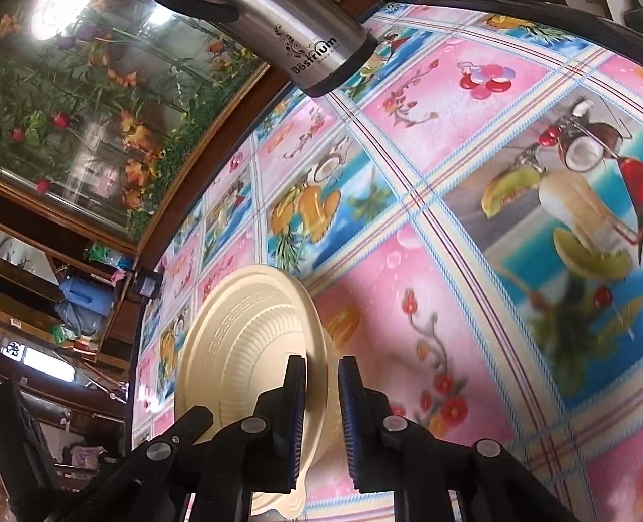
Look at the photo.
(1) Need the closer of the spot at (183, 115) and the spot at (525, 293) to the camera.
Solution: the spot at (525, 293)
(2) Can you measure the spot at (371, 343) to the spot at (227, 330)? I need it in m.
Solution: 0.104 m
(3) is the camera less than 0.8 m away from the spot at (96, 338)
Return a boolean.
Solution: false
